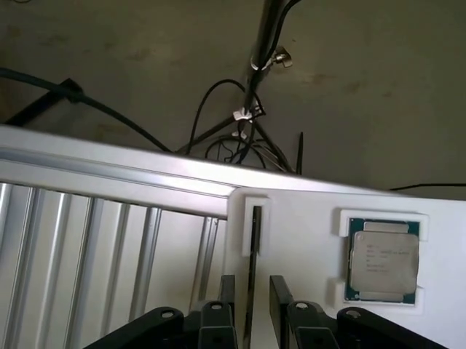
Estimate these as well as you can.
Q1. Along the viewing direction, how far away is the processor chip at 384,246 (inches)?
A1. approximately 7.0 inches

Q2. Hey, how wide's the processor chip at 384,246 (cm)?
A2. approximately 4.4 centimetres

